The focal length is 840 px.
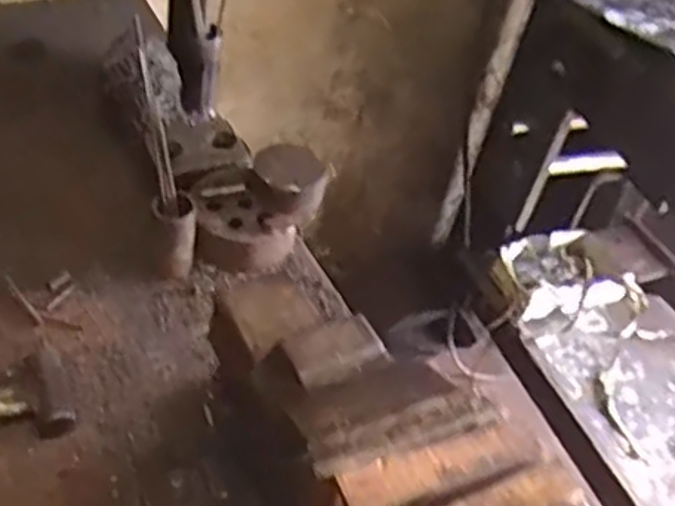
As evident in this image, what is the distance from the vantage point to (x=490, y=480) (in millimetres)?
458

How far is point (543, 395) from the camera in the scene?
139.4 cm

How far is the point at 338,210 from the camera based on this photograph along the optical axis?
5.480ft

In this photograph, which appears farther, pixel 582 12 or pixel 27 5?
pixel 582 12

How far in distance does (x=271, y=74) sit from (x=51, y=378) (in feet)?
2.64

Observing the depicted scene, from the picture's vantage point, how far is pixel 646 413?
4.485 feet

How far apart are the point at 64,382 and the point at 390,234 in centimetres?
114.5

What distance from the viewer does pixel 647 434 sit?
1.34m

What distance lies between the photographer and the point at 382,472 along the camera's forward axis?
1.474 ft

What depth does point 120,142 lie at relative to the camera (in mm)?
904

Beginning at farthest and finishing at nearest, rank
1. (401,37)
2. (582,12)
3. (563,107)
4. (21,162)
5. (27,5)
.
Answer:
(401,37), (563,107), (582,12), (27,5), (21,162)

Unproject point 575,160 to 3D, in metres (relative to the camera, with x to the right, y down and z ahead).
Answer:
(0.362, -0.143, 1.351)

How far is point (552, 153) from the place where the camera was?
4.285 feet

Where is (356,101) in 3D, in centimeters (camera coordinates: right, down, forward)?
(3.1, -26.6, 148.4)

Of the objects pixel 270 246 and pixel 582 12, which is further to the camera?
pixel 582 12

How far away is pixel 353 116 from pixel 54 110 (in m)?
0.72

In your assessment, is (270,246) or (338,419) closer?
(338,419)

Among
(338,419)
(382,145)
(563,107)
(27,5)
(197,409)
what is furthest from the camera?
(382,145)

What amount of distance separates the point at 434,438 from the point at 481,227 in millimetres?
1074

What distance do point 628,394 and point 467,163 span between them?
19.69 inches

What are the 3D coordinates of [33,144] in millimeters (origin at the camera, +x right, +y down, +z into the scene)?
(-328, -118, 875)

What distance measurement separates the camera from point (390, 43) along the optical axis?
142.8 centimetres

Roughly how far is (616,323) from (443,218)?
422 millimetres
